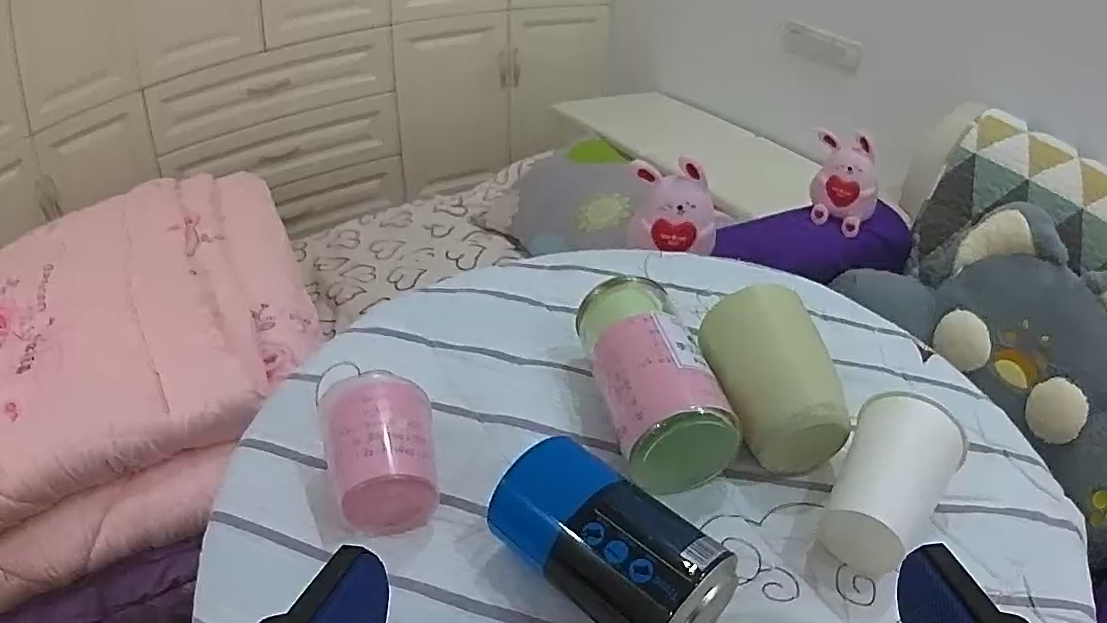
**Question:** Using pixel coordinates with the origin at the top-left corner, does the pink-labelled canister have a smaller x value than the small pink cup near (x=378, y=453)?
**Answer:** No

**Question:** Would a gripper moving from the white paper cup near (x=893, y=481) to the small pink cup near (x=378, y=453) need to go rightward in the frame?
**Answer:** No

**Question:** From the camera's viewpoint, on which side of the pink-labelled canister is the white paper cup near (x=893, y=481) located: right or left?
**Answer:** Right

